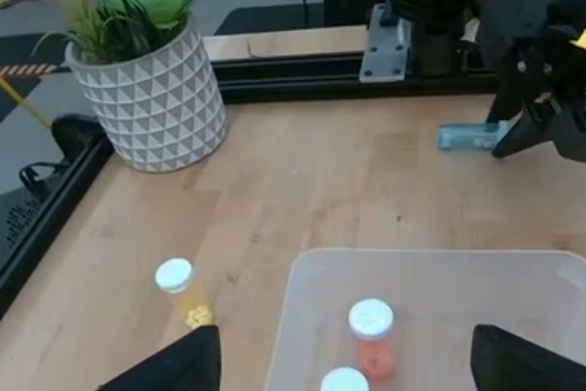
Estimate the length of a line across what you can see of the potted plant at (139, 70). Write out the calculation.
True size ≈ 12.1 cm
Endpoints: (81, 86), (205, 52)
Size in pixels = √((205 − 81)² + (86 − 52)²) = 129 px
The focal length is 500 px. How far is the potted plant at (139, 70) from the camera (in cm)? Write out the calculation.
Depth = focal length × true size / size in pixels = 500 × 12.1 / 129 = 46.9 cm
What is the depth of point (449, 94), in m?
0.540
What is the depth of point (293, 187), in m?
0.485
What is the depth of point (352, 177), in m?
0.479
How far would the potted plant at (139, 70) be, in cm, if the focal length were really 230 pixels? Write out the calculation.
Depth = focal length × true size / size in pixels = 230 × 12.1 / 129 = 21.6 cm
